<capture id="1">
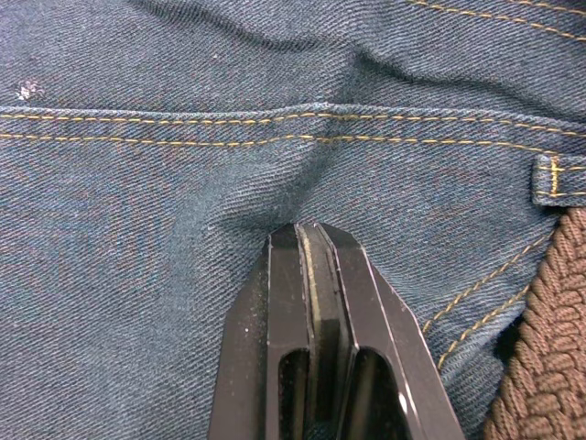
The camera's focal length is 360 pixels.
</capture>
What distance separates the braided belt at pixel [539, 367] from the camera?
Roughly 7.0 cm

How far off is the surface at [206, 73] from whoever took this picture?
Roughly 10.4 cm

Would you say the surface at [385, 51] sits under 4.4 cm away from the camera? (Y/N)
N

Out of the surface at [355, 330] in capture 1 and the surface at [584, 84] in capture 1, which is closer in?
The surface at [355, 330] in capture 1

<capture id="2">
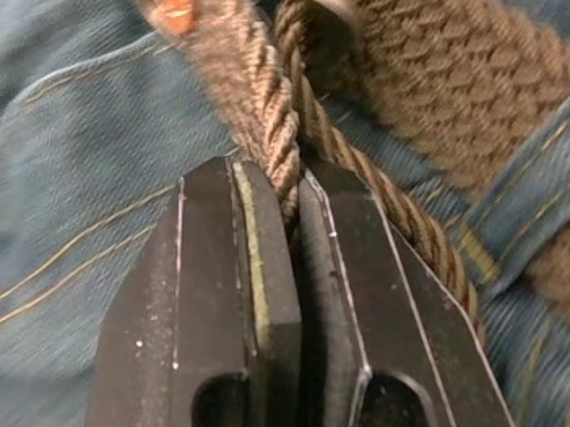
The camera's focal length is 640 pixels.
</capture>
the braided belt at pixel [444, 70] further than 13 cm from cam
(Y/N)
N

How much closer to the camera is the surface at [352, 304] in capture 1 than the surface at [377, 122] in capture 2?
5.1 cm

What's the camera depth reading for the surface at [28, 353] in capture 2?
Roughly 13.5 cm

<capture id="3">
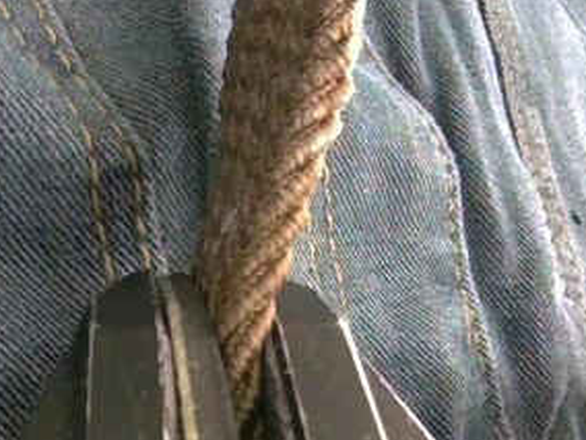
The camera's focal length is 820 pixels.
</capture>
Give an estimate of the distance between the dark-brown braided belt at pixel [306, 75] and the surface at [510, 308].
Roughly 11.7 cm

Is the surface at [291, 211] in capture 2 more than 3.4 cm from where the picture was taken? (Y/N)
Y

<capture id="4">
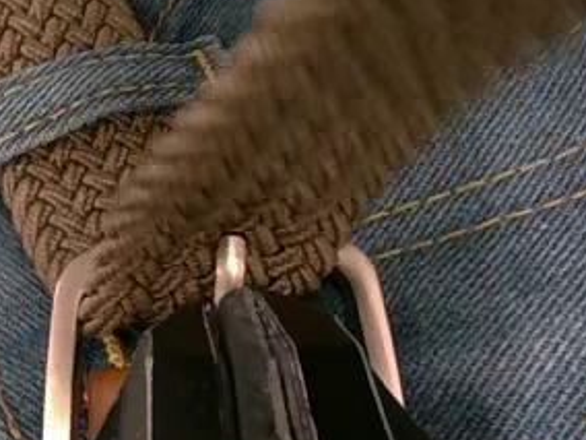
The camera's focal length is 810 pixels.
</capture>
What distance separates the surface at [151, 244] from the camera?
Roughly 9.6 cm

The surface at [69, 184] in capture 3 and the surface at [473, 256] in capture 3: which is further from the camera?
The surface at [473, 256] in capture 3

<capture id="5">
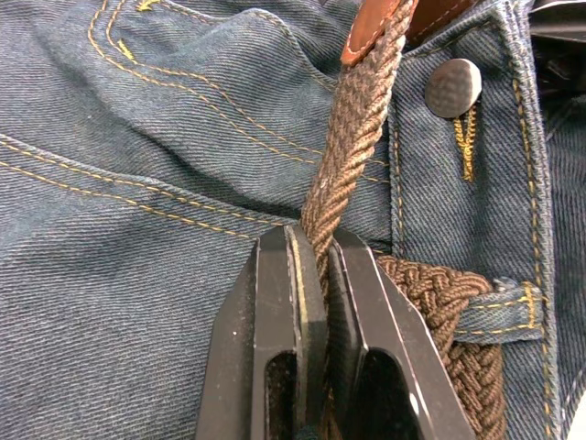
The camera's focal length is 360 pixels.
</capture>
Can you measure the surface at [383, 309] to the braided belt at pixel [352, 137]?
Roughly 3.7 cm

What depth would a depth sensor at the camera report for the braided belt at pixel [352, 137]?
Roughly 7.9 cm

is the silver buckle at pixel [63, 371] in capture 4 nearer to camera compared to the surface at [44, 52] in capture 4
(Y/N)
Y

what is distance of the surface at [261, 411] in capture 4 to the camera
Roughly 6.7 cm

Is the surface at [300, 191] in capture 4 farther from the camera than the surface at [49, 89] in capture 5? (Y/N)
N

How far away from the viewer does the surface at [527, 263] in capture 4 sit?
Roughly 11.2 cm

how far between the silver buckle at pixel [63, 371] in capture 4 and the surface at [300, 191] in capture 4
Roughly 3.4 cm

